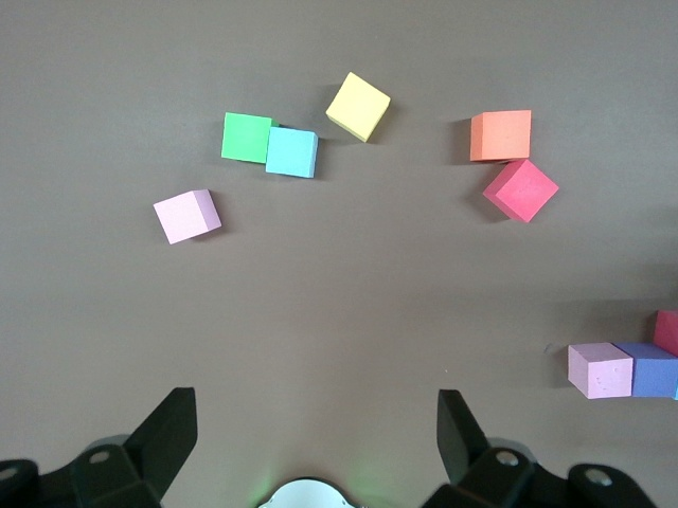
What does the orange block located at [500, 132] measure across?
7.3cm
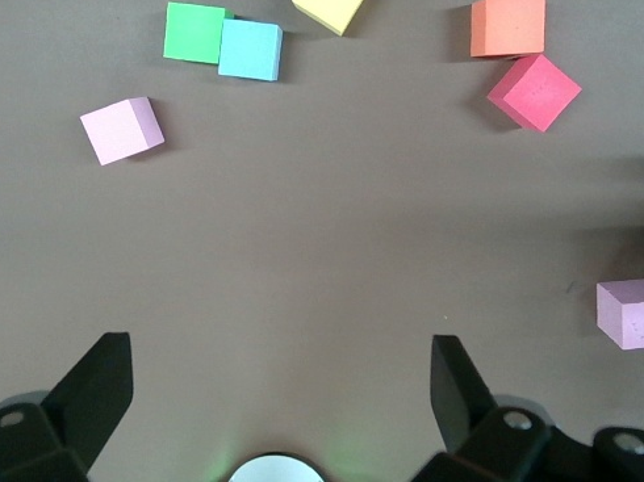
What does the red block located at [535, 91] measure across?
7.2cm
